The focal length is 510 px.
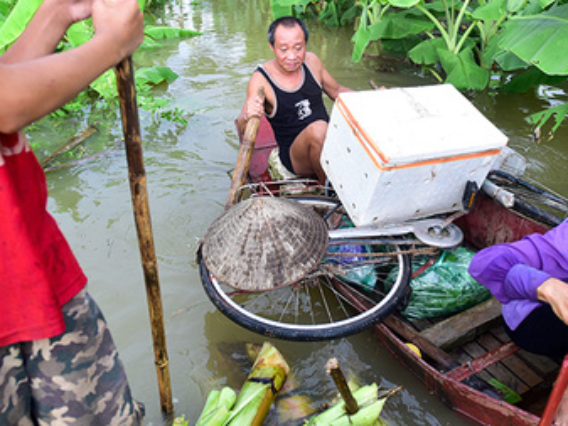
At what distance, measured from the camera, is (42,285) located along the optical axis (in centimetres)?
133

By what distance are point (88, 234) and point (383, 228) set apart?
237 centimetres

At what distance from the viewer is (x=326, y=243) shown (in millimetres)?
2582

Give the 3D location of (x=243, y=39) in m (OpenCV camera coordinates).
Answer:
(-0.73, -3.19, 9.11)

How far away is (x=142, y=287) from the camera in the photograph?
3.46m

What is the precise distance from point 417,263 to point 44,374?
2.09 metres

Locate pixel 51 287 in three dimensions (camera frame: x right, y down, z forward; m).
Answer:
(-0.59, 0.18, 1.36)

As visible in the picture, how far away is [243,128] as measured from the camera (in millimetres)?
3379

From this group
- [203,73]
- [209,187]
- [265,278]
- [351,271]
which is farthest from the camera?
[203,73]

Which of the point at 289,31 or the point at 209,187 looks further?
the point at 209,187

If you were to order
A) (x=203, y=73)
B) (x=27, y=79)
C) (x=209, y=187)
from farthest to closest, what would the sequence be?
(x=203, y=73), (x=209, y=187), (x=27, y=79)

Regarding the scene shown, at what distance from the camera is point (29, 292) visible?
4.31ft

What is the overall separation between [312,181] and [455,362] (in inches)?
55.1

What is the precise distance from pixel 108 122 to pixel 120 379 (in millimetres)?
4688

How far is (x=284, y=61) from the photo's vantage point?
144 inches

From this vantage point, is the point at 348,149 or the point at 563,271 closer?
the point at 563,271

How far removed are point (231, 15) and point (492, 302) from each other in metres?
9.80

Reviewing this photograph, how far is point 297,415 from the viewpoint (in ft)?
8.01

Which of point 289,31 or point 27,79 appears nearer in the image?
point 27,79

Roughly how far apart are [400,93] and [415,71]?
5.31 metres

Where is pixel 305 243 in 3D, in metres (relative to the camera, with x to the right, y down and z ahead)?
(0.11, 0.14, 2.52)

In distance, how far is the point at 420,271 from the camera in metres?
2.93

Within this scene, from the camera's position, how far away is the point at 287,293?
133 inches
